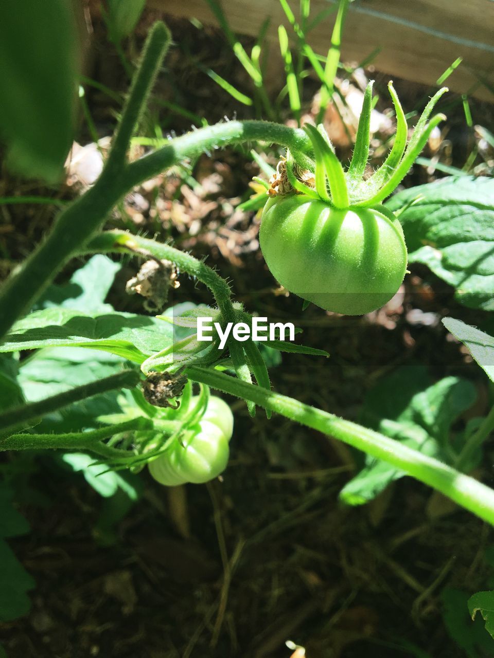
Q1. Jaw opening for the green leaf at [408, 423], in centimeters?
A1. 5cm.

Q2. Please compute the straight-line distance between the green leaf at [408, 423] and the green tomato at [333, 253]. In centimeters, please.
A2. 17cm.

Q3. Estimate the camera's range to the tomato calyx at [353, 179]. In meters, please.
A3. 0.28m.

